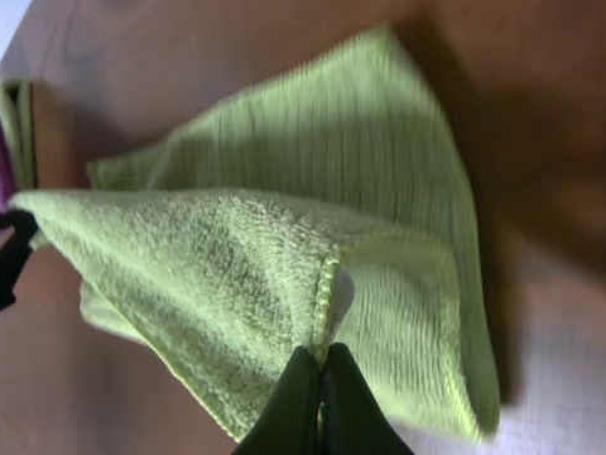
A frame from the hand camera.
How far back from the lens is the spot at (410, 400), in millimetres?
Roughly 135 mm.
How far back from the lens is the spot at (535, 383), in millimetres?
Roughly 115 mm.
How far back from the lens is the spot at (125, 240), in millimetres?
Roughly 184 mm.
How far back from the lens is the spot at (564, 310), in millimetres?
Roughly 109 mm.
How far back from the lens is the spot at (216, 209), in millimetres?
Roughly 147 mm.
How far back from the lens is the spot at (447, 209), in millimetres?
Roughly 128 mm.
